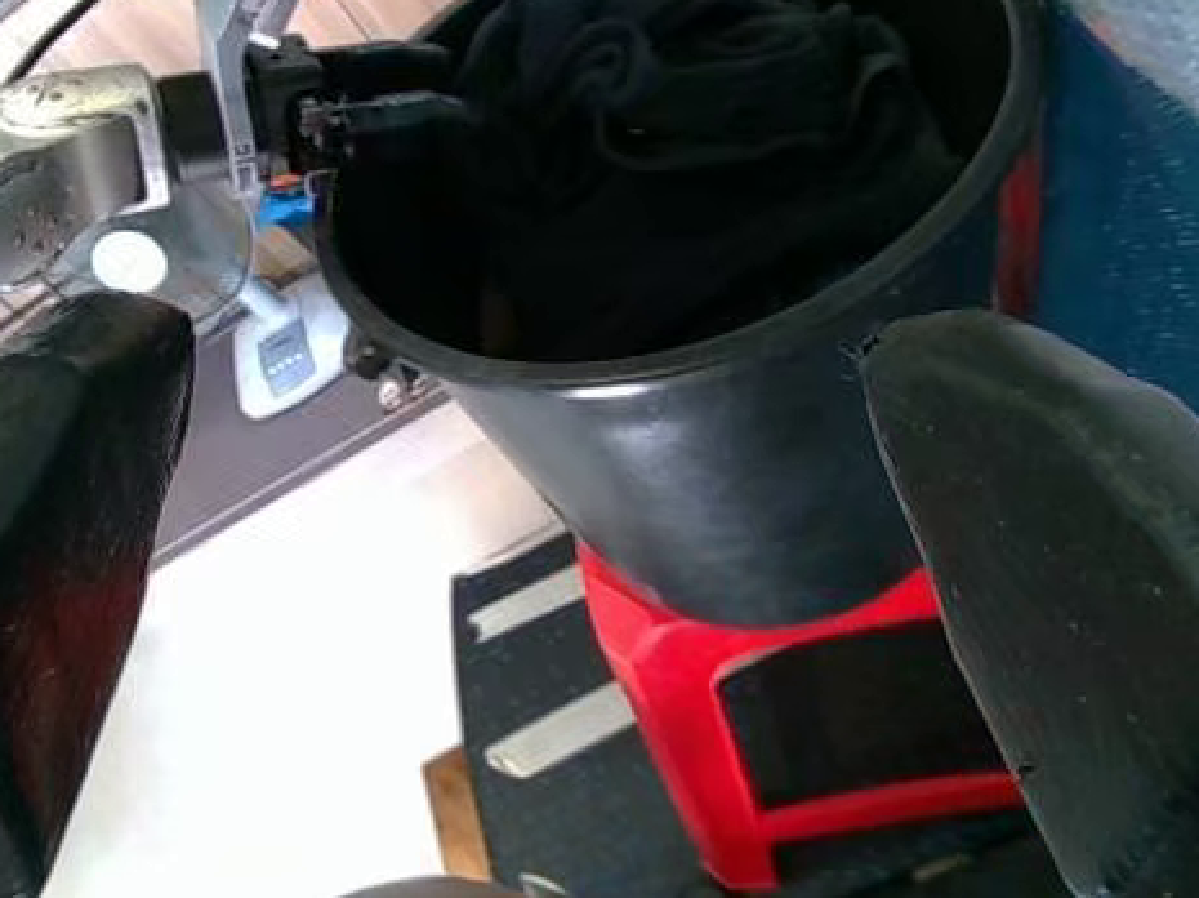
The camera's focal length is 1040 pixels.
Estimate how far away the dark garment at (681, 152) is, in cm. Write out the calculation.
Real size ≈ 20.1 cm
Edge pixels: (469, 177), (935, 123)
Size in pixels = √((935 - 469)² + (177 - 123)²) = 469 px
Depth = focal length × real size / size in pixels = 1040 × 20.1 / 469 = 44.6 cm
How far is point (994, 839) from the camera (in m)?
0.720
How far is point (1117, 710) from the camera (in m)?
0.066
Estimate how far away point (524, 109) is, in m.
0.456
